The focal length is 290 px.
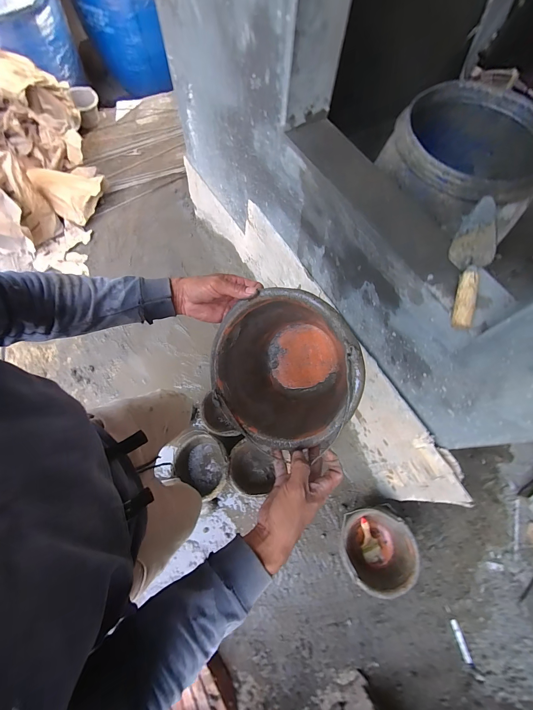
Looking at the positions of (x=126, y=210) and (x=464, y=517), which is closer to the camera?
(x=464, y=517)

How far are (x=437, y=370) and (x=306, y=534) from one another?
3.098 ft

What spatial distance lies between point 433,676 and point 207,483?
1.111 metres

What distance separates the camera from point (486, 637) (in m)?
1.131

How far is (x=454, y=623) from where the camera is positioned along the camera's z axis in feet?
3.702

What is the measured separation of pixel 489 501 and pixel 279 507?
1.428 meters

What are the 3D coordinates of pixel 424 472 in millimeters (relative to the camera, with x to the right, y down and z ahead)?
(493, 364, 892)

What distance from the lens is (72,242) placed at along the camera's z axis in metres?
1.809

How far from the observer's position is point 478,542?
1.228 m

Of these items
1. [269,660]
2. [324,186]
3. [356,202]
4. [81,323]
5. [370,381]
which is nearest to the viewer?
[81,323]

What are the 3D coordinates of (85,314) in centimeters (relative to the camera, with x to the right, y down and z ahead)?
(-26.3, -5.8, 41.8)

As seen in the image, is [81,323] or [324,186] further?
[324,186]

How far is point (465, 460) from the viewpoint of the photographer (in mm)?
1404

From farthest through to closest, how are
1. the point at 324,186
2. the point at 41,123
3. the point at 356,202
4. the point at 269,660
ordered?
the point at 41,123 → the point at 269,660 → the point at 324,186 → the point at 356,202

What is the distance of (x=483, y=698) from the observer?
1.076m

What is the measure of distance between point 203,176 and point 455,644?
233.5 cm

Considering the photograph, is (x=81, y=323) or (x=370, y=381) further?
(x=370, y=381)

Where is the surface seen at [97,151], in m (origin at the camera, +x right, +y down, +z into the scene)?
(-1.281, -1.540, 2.170)

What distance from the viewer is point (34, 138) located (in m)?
1.912

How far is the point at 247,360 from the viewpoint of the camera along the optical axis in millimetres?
565

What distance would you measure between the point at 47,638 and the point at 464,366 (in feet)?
2.446

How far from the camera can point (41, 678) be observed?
0.604ft

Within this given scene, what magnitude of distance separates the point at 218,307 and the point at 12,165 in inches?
71.27
